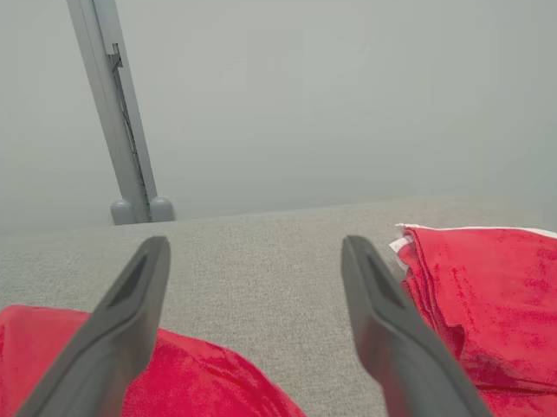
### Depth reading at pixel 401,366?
7.5 centimetres.

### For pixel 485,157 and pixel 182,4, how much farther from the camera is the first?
16.2 centimetres.

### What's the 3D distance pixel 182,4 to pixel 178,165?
25.5 centimetres.

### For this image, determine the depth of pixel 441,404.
6.7 centimetres.

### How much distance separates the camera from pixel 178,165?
73.2 centimetres.

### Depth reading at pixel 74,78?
64.6 centimetres.

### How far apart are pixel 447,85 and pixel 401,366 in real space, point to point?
70.6 centimetres.

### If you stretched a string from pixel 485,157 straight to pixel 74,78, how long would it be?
69.5 centimetres.

